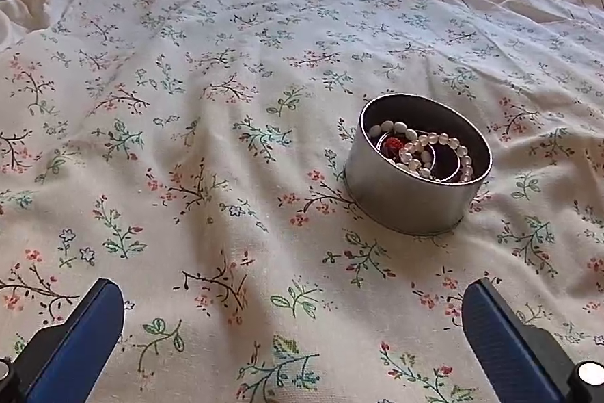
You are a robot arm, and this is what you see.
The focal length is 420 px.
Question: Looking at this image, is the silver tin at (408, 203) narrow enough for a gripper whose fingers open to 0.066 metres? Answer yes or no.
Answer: No.

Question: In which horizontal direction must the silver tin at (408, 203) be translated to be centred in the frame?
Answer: Left.

